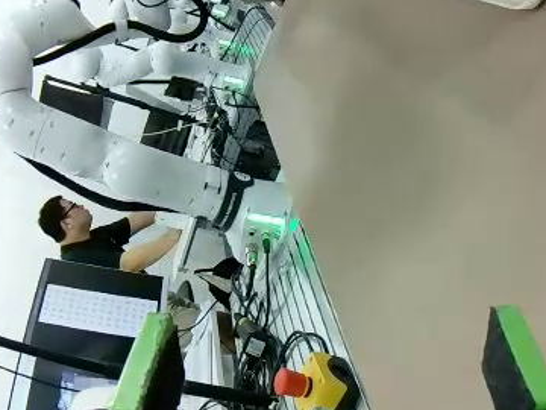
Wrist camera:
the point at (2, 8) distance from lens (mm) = 4231
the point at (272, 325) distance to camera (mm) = 1090
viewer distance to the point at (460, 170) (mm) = 388
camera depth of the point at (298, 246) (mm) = 1072
